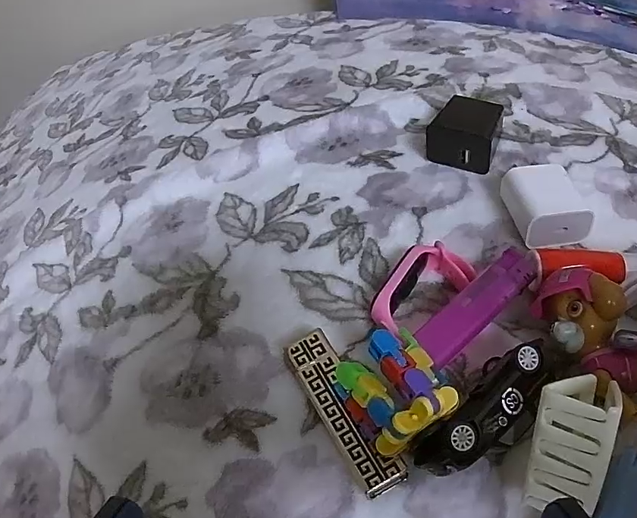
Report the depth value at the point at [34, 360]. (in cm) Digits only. 26.2
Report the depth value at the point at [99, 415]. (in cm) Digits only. 22.5
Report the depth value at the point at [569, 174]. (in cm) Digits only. 27.2
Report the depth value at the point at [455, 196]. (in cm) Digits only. 27.6
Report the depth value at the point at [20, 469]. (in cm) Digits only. 21.3
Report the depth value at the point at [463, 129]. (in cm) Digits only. 27.3
